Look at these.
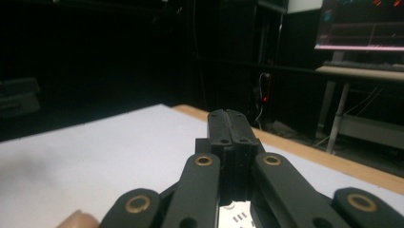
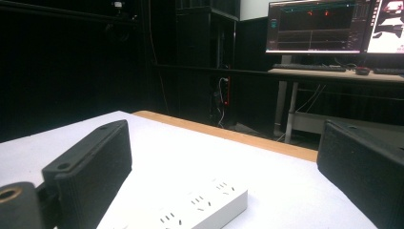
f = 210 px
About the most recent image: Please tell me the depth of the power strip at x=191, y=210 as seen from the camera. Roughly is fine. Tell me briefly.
240 millimeters.
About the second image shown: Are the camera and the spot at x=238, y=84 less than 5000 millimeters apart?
Yes
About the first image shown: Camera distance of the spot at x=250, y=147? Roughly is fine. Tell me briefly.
Roughly 76 millimeters from the viewpoint.
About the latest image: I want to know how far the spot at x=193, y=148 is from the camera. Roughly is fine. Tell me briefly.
Roughly 457 millimeters from the viewpoint.
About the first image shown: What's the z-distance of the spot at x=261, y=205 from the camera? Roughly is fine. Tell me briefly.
Depth: 69 millimeters.
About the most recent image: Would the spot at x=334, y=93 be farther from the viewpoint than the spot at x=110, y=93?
Yes
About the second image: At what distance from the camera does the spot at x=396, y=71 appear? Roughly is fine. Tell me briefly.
About 1217 millimeters from the camera.
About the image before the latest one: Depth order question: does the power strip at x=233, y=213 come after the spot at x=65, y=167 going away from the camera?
No
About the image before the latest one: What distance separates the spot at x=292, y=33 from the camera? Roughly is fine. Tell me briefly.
Maybe 2026 millimeters.
